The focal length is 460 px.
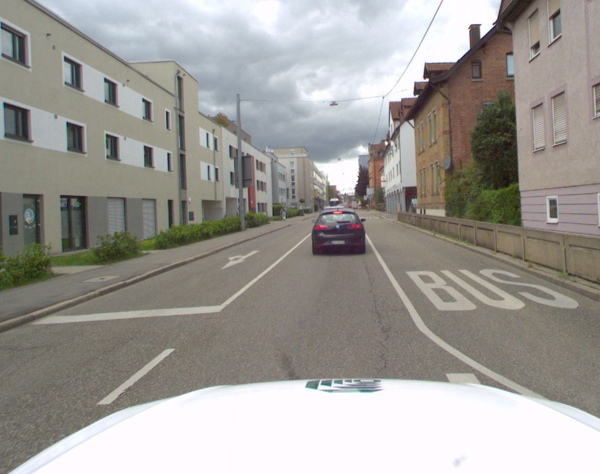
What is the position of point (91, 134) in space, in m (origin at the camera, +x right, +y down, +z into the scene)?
(-9.84, -4.89, 22.69)

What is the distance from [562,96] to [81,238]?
20377mm

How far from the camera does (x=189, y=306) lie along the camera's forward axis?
7.92m

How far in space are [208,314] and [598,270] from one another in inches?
255

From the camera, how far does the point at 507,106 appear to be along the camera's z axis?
20.3 m

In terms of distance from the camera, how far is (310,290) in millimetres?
8585

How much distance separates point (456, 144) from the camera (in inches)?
1051

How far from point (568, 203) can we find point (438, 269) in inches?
179

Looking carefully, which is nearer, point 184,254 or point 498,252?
point 498,252

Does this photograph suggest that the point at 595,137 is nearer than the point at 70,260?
Yes

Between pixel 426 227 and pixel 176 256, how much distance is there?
542 inches

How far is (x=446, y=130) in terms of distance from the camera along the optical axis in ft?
87.6

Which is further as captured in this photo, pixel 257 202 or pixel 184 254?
pixel 257 202

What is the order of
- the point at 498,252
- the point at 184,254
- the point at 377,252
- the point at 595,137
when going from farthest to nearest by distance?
the point at 184,254 → the point at 377,252 → the point at 498,252 → the point at 595,137

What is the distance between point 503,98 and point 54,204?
66.7 feet

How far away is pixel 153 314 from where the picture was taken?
7663 mm

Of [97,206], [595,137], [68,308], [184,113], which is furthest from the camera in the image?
[184,113]

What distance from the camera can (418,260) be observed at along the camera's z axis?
40.7ft

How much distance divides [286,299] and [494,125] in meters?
16.5

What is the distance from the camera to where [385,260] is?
1263 cm

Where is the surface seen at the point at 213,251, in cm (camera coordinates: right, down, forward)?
(-319, 50, 1788)

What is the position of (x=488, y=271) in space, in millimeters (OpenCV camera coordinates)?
(4244, 753, 10072)

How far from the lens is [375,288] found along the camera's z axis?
28.4 feet
